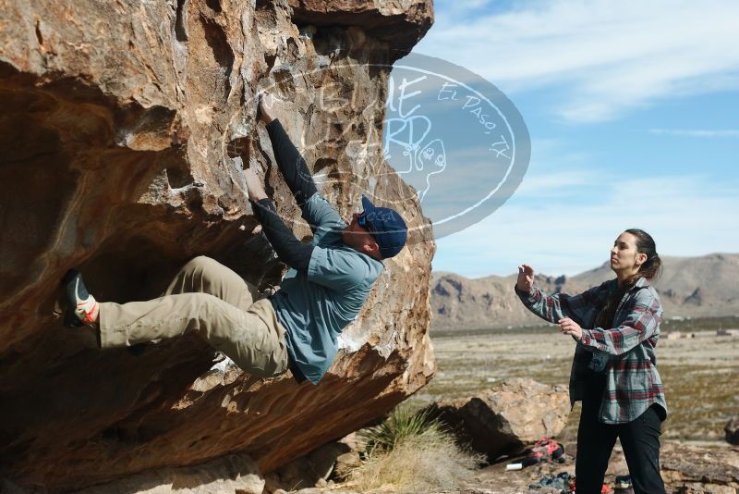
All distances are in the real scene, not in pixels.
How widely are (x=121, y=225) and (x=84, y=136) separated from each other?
97 centimetres

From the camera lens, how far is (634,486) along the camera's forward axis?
680 cm

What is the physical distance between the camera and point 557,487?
34.6ft

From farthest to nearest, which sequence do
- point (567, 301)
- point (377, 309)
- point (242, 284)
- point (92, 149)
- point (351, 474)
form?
point (351, 474), point (377, 309), point (567, 301), point (242, 284), point (92, 149)

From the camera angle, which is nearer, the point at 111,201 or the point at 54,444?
the point at 111,201

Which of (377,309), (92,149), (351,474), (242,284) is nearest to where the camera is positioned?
(92,149)

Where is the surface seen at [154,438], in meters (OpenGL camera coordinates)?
(-1.87, -1.67, -7.89)

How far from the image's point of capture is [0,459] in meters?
7.11

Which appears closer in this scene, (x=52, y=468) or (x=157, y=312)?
(x=157, y=312)

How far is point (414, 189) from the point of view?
8.18 meters

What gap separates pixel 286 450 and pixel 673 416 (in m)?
15.6

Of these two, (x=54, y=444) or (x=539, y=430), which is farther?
(x=539, y=430)

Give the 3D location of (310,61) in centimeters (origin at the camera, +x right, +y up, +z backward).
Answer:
(-55, 173, -846)

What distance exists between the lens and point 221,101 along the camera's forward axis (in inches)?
259

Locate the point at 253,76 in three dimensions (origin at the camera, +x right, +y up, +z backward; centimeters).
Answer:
(-89, 131, -700)

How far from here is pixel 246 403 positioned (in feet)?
27.2

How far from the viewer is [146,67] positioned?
489cm

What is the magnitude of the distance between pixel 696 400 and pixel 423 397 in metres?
8.43

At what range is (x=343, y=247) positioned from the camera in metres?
6.34

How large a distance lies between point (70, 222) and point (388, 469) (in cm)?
740

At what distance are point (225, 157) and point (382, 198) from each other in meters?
3.02

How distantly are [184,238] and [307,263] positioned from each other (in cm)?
96

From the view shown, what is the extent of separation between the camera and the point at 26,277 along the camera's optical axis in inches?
209
